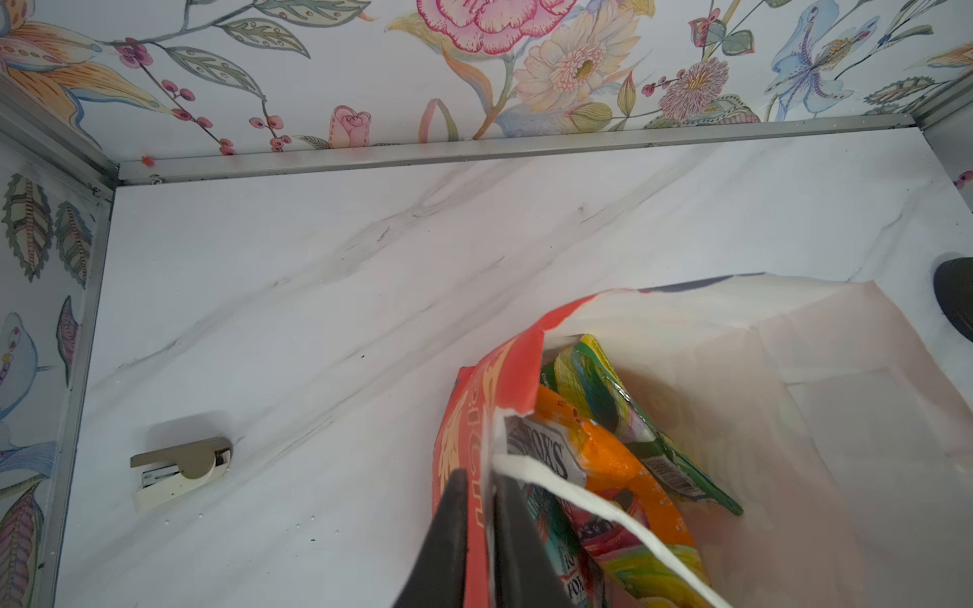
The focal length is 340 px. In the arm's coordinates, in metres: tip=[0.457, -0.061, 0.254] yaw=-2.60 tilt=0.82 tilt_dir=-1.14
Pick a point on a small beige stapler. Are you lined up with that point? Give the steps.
Small beige stapler: pixel (182, 471)
Where the gripper would land if it went straight down: (482, 489)
Error right in the picture ≈ -0.211 m
Error up in the picture ≈ -0.015 m, ignoring height (the point only appears above the landing spot because of the viewpoint)
Picture right, in the arm's axes = (cos(yaw), sin(yaw)) = (cos(-2.60), sin(-2.60)) = (-0.857, -0.516)
Picture up, in the arm's axes = (-sin(yaw), cos(yaw)) = (0.516, -0.857)
Move = error right * picture right + error up * picture up = -0.211 * (-0.857, -0.516) + (-0.015) * (0.516, -0.857) = (0.173, 0.122) m
Goal = tip + move = (0.457, -0.061) + (0.173, 0.122) = (0.630, 0.061) m
Length of the move = sqrt(0.173^2 + 0.122^2) = 0.212 m
Lined up (within 0.02 m)? 0.212 >= 0.02, so no
